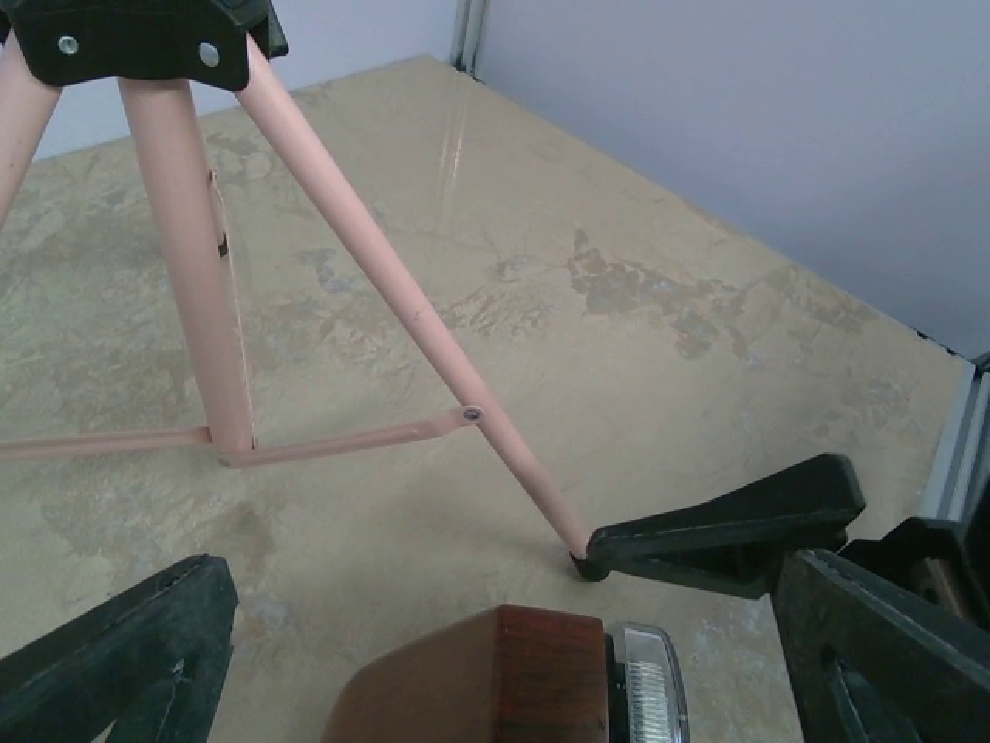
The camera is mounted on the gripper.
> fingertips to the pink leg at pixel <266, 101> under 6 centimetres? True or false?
false
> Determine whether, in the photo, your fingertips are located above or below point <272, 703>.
above
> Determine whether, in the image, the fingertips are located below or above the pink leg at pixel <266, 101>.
below
